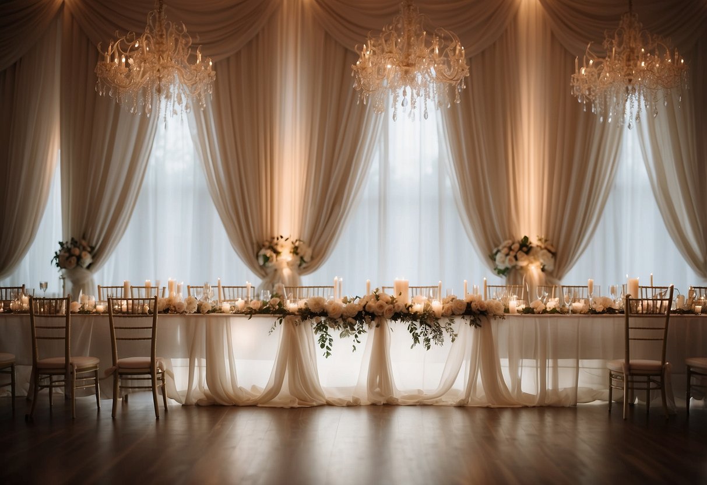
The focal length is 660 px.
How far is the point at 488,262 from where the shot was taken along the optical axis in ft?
30.1

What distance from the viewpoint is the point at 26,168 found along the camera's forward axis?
9.65 metres

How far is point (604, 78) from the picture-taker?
24.0 feet

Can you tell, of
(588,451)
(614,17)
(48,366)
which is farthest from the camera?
(614,17)

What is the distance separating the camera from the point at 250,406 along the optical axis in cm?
654

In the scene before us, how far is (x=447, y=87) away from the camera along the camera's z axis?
23.1 ft

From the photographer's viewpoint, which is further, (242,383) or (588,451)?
(242,383)

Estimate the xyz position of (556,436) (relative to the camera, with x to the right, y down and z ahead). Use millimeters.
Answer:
(1666, 1592, 5375)

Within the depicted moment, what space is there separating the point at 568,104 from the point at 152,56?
18.6 feet

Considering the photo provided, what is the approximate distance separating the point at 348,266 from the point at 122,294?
3146 mm

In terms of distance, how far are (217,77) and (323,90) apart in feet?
5.04

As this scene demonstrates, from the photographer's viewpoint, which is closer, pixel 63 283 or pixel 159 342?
pixel 159 342

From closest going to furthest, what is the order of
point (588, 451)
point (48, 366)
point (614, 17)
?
point (588, 451)
point (48, 366)
point (614, 17)

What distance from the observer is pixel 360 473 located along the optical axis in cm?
440

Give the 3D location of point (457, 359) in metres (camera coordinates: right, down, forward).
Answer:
(1.06, 1.18, 6.64)

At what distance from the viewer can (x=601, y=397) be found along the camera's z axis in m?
6.77

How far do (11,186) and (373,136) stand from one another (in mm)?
5347

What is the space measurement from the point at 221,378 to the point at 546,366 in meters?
3.27

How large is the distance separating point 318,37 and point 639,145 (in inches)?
191

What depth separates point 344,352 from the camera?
671 centimetres

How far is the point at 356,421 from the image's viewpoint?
590 centimetres

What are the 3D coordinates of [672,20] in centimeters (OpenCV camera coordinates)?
(439, -306, 903)

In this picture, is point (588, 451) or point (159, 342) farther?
point (159, 342)
